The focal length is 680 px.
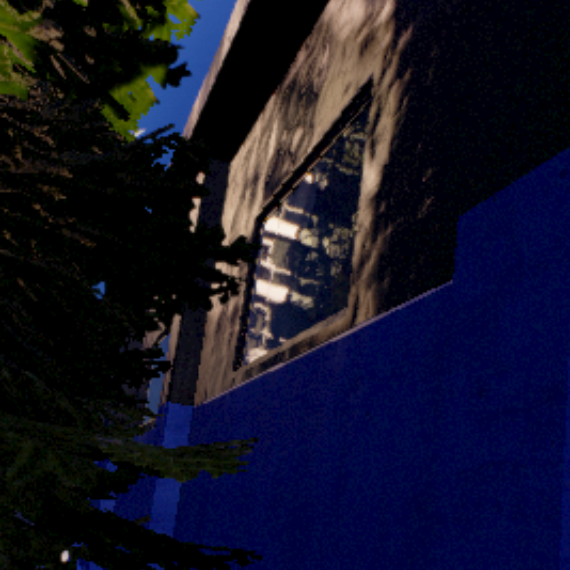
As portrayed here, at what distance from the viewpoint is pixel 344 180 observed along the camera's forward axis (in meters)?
7.99

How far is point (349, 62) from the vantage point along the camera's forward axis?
8417mm

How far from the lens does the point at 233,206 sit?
1293cm

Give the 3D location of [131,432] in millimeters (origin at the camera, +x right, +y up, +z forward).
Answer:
(-2203, -2113, 9331)

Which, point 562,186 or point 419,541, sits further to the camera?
point 419,541

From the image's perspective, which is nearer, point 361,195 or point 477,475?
point 477,475

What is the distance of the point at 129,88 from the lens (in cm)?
749

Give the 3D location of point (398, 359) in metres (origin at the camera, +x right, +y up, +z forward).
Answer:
(0.84, -0.61, 5.49)

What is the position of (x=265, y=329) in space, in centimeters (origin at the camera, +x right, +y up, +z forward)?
(-31, -66, 955)

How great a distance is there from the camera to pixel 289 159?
9938mm

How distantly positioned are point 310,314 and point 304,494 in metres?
2.20

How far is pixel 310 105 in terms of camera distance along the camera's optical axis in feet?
31.3

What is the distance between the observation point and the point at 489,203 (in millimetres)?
3912

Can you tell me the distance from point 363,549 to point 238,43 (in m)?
7.97

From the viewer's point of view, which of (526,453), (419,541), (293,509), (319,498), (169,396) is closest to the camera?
(526,453)

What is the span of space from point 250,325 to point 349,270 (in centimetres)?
342

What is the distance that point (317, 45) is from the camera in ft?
32.6

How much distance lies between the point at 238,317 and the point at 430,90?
17.5 feet

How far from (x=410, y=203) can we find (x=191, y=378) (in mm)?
7539

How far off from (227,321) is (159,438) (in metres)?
2.77

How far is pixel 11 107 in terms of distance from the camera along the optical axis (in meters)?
2.21

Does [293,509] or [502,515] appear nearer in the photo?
[502,515]

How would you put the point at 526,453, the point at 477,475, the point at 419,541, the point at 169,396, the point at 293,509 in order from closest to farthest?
1. the point at 526,453
2. the point at 477,475
3. the point at 419,541
4. the point at 293,509
5. the point at 169,396
